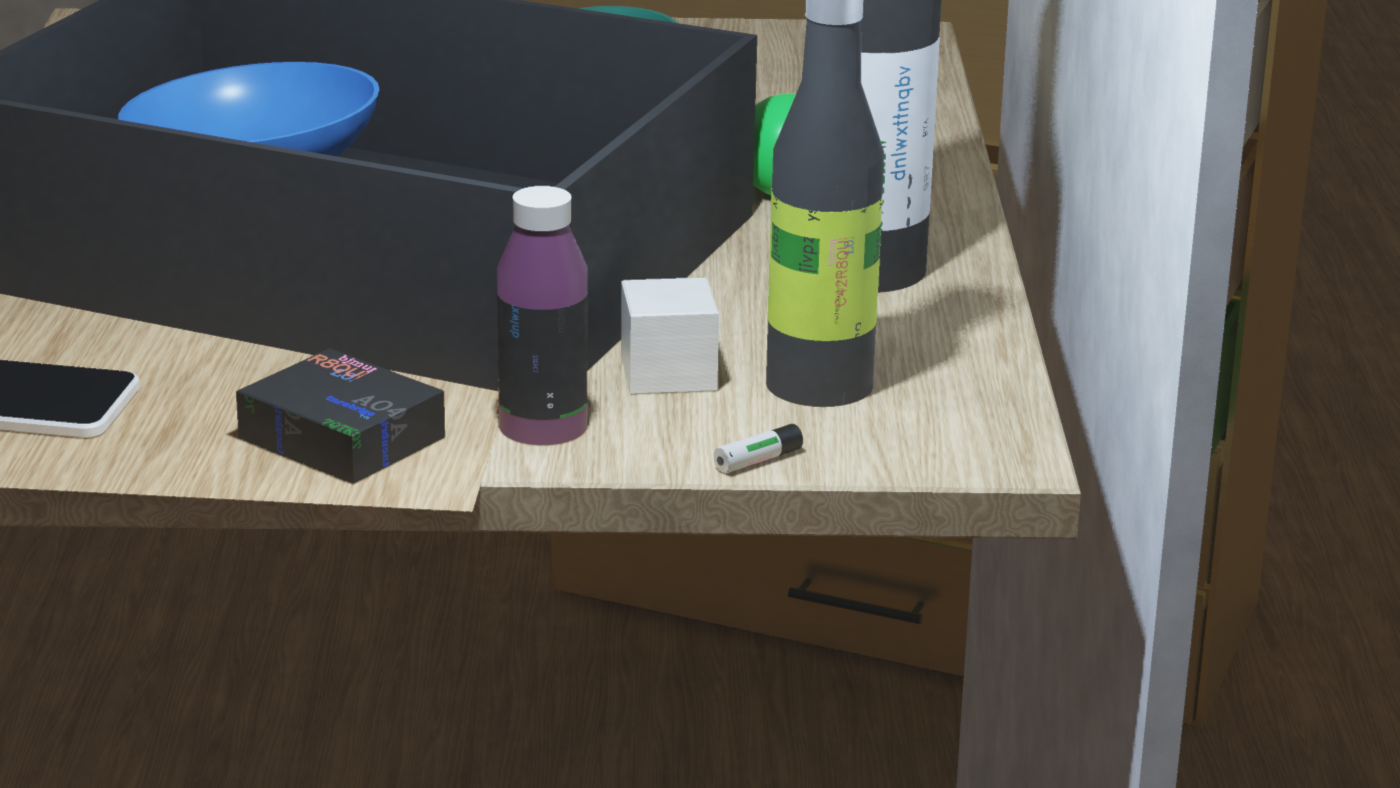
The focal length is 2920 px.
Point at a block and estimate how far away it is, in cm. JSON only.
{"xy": [669, 335], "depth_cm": 159.9}
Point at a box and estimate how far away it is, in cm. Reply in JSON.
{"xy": [341, 415], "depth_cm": 151.6}
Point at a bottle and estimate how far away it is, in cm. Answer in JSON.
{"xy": [542, 323], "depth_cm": 152.3}
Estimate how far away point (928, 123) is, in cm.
172.0
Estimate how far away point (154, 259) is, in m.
1.67
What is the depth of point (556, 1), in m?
2.81
